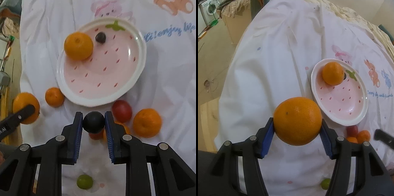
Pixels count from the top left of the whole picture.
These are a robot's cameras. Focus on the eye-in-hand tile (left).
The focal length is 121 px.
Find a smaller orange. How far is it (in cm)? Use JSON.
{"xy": [78, 45], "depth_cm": 22.7}
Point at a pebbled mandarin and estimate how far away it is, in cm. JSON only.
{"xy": [147, 122], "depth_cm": 14.8}
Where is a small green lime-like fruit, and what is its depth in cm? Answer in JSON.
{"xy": [84, 181], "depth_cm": 16.4}
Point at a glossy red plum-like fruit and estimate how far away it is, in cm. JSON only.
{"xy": [122, 110], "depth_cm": 18.3}
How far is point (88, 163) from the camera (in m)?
0.19
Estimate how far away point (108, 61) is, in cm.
23.9
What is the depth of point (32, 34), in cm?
36.5
